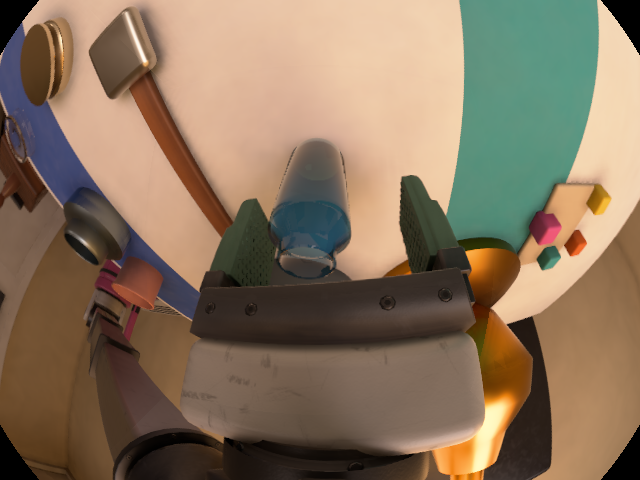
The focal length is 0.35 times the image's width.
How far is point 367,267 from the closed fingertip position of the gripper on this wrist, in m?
0.140

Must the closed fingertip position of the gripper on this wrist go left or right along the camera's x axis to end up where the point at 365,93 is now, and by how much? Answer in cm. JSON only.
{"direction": "right", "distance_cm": 2.1}

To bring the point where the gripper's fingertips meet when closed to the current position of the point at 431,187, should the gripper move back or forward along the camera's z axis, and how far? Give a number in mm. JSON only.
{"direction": "forward", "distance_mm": 32}

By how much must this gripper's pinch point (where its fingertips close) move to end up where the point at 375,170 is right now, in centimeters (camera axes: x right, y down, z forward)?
(3.4, -3.4, 2.5)

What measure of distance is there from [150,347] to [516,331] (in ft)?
6.261

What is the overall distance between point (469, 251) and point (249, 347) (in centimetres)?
22.5

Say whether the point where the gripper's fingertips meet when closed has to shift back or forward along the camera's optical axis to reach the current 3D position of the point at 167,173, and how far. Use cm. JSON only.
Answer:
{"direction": "forward", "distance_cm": 2.9}

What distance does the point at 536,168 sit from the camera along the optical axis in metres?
0.128

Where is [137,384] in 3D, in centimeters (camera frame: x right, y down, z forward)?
(-18.9, 15.0, 14.0)

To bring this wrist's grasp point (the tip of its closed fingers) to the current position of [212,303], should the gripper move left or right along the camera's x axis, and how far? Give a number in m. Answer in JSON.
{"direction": "left", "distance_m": 0.046}

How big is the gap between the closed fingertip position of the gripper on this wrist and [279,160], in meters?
0.059

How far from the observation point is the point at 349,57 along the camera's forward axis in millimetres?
96

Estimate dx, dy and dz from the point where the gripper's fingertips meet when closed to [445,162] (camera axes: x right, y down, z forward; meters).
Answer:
(0.088, -0.041, 0.013)

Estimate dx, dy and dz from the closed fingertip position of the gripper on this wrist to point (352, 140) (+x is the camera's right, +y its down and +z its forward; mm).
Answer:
(15, -50, 8)

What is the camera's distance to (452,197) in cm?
16.7

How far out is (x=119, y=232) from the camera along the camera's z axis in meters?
0.199

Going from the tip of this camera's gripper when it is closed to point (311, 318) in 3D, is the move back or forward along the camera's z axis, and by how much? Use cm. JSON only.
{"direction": "back", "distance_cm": 6.8}

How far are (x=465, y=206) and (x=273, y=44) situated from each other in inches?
7.78

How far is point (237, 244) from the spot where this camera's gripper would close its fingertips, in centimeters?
5.8

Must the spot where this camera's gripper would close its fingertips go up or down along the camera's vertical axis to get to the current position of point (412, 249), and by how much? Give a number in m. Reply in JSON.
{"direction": "down", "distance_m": 0.022}
